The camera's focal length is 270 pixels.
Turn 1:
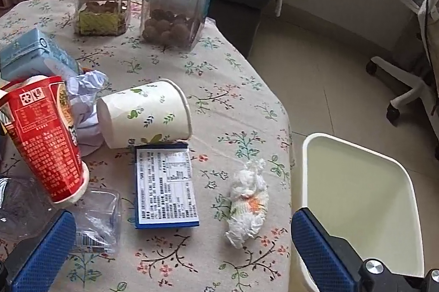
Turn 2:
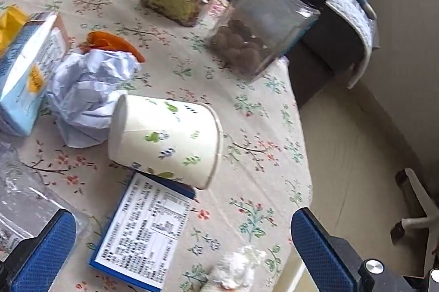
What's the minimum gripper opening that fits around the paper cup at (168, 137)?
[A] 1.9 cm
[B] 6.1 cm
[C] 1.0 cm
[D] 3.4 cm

B

